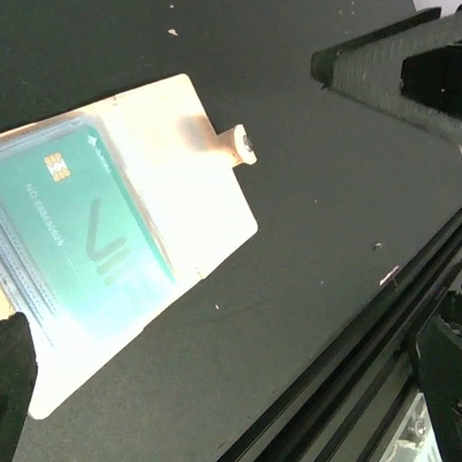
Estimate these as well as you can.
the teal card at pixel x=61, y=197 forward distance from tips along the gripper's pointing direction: 3.7 inches
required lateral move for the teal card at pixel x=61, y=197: left
